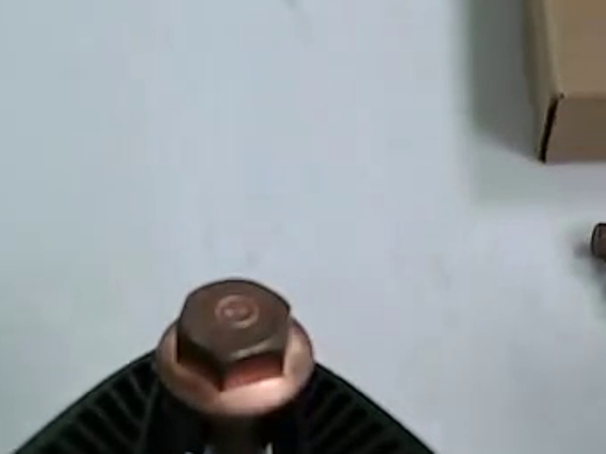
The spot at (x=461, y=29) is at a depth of 16.8 in.
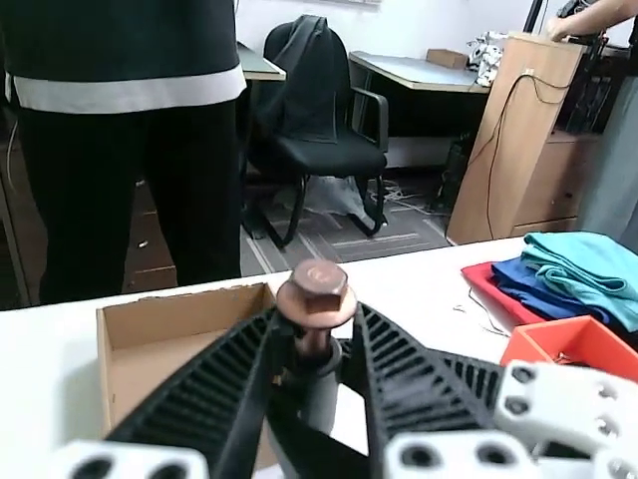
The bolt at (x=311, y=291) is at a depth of 4.2 in.
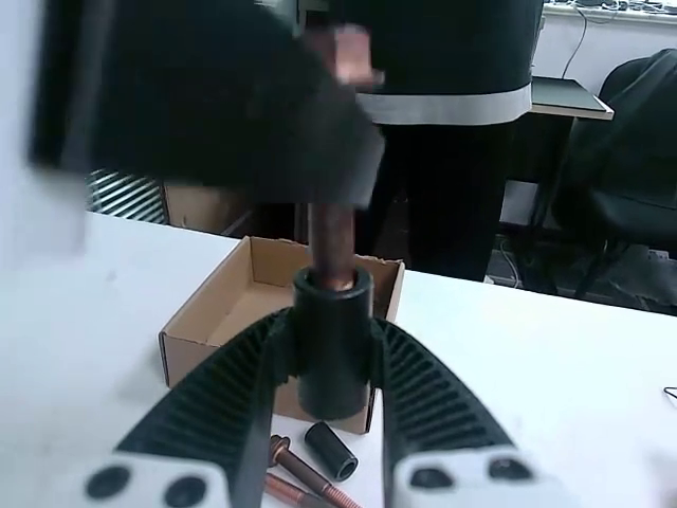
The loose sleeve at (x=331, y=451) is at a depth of 11.5 in.
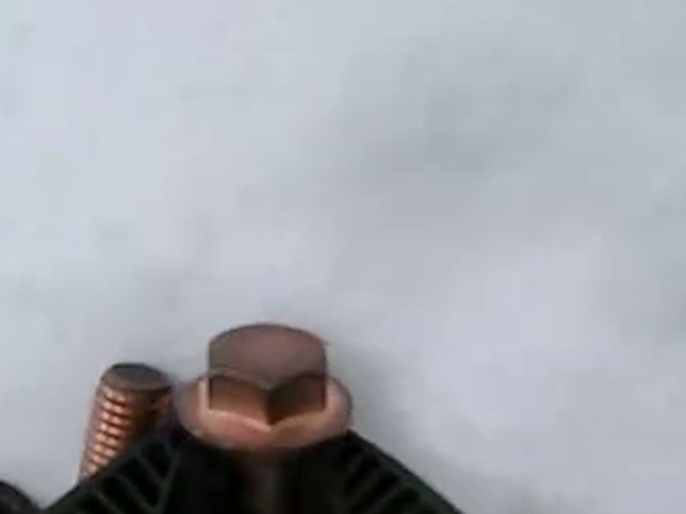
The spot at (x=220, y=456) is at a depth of 4.4 in.
